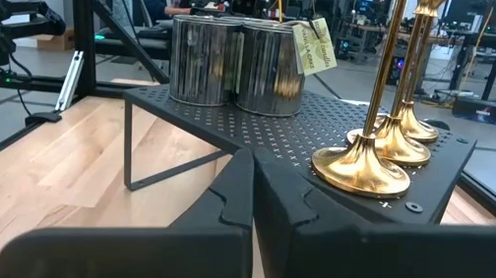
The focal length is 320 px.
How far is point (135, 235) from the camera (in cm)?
3.5
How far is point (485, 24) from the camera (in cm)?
348.2
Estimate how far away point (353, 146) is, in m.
0.224
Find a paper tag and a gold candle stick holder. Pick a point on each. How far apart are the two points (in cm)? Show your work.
Paper tag: pixel (315, 47), depth ~ 31.3 cm
Gold candle stick holder: pixel (360, 173), depth ~ 20.9 cm
Gap across the image ~ 10.2 cm
Depth gap = 31.3 - 20.9 = 10.4 cm
Straight-line distance = sqrt(gap across the image**2 + depth gap**2) = sqrt(10.2**2 + 10.4**2) = 14.6 cm
